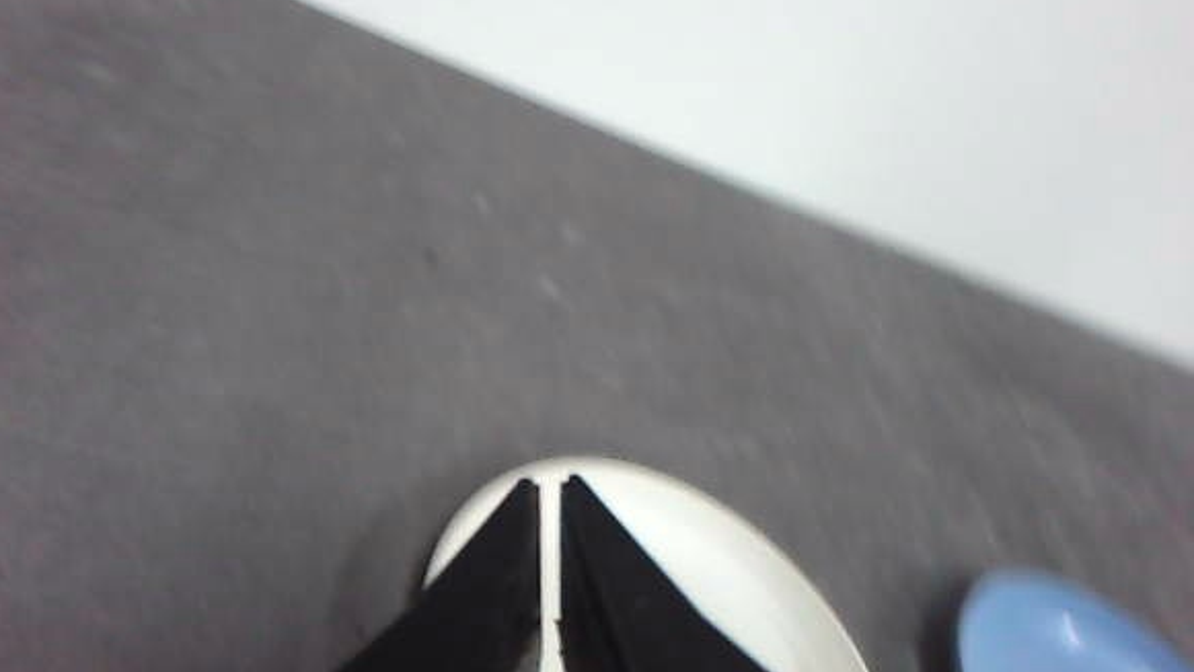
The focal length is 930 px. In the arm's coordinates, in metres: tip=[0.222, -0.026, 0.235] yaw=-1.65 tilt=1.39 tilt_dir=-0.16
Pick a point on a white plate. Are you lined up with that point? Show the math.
White plate: pixel (763, 611)
Going straight down, the gripper lands: below the image
Gap right in the image ≈ 0.189 m
Gap up in the image ≈ 0.193 m
Image right, in the arm's axes = (cos(yaw), sin(yaw)) = (cos(-1.65), sin(-1.65)) = (-0.079, -0.997)
Image up, in the arm's axes = (-sin(yaw), cos(yaw)) = (0.997, -0.079)
Move = gap right × image right + gap up × image up = 0.189 × (-0.079, -0.997) + 0.193 × (0.997, -0.079) = (0.177, -0.204) m
Target = tip + move = (0.222, -0.026) + (0.177, -0.204) = (0.399, -0.230) m
Length of the move = √(0.177² + (-0.204)²) = 0.270 m
Lined up (within 0.02 m)? 0.270 ≥ 0.02, so no
